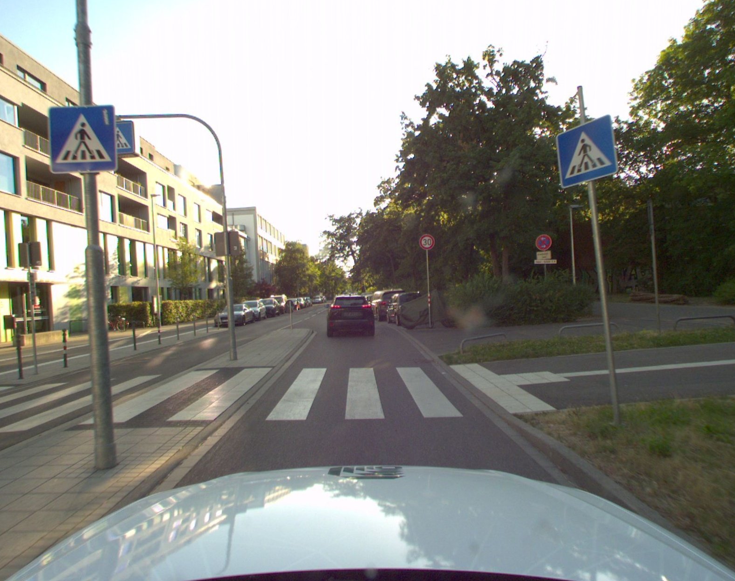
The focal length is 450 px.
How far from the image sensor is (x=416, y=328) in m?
18.9

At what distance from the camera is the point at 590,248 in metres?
43.6

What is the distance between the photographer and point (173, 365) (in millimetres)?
10944

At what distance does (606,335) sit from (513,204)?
24.8ft

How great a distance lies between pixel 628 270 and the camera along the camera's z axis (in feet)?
123

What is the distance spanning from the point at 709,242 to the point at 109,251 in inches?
1512

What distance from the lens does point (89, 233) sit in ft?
101

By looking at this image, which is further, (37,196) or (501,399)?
(37,196)

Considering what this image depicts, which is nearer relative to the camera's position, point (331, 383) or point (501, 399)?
point (501, 399)

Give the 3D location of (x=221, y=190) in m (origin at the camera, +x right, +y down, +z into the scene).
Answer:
(-3.62, -2.44, 11.16)

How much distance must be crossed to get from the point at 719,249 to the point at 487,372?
2328cm

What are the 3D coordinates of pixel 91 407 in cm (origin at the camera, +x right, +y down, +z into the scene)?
(-414, 173, 668)

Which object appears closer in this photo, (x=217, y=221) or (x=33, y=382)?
(x=33, y=382)

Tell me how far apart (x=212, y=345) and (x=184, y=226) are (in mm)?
35731

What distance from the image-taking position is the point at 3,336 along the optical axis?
22.2 metres

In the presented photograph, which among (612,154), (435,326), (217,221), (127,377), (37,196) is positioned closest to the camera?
(612,154)

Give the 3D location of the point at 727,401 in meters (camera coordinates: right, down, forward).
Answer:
(4.04, 1.23, 5.15)

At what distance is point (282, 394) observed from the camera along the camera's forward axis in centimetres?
707

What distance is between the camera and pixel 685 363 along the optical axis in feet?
26.3

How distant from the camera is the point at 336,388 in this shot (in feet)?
24.9

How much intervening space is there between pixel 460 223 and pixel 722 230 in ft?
50.2

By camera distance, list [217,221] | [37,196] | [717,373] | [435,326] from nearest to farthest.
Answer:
[717,373]
[435,326]
[37,196]
[217,221]

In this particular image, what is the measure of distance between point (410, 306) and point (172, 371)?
35.4 ft
